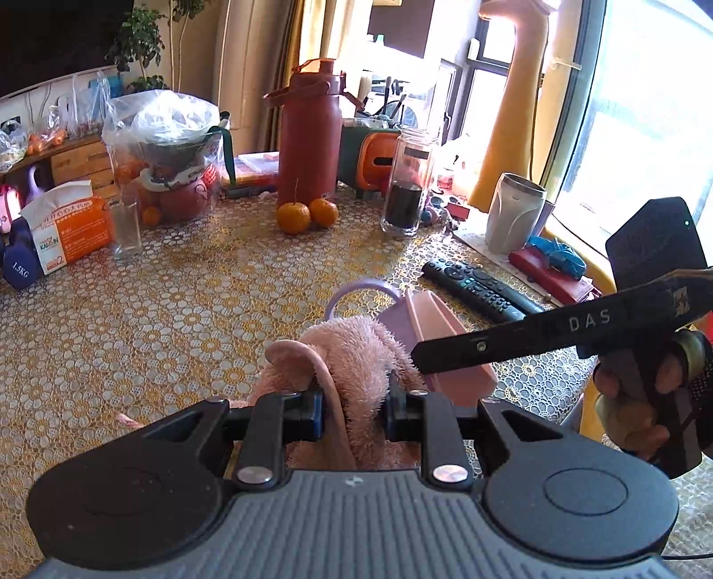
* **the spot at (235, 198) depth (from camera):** 580 mm
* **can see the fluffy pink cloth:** Yep
